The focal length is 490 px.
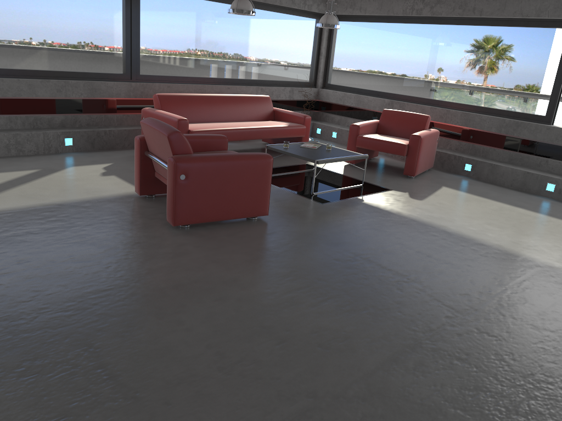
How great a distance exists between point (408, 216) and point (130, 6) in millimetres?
5193

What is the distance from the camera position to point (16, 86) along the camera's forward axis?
652 centimetres

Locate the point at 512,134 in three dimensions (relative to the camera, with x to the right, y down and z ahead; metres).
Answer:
(3.63, -1.19, 7.64)

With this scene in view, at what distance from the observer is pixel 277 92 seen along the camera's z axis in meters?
9.68

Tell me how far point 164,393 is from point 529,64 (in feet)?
24.4

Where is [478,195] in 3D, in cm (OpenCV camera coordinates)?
(275, -21, 677)

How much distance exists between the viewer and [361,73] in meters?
9.80

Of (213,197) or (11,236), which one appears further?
(213,197)

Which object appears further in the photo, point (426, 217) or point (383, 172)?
point (383, 172)

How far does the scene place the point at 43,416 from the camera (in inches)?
85.3

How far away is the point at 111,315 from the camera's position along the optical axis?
300 centimetres

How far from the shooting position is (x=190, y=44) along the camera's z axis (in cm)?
825

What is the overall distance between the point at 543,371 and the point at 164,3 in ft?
23.9

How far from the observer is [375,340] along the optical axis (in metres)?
3.01

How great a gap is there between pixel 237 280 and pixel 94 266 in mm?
1073

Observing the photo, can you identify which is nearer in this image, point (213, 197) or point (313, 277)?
point (313, 277)

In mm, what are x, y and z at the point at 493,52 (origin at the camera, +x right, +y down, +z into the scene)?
(3425, -2556, 7858)

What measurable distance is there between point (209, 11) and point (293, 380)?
7296 mm

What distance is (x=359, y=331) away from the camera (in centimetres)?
309

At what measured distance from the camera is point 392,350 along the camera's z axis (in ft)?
9.58

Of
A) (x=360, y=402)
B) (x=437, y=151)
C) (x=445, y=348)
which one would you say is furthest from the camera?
(x=437, y=151)

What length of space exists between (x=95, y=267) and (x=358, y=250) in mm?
2217

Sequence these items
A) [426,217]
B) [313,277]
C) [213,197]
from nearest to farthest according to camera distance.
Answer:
[313,277] → [213,197] → [426,217]
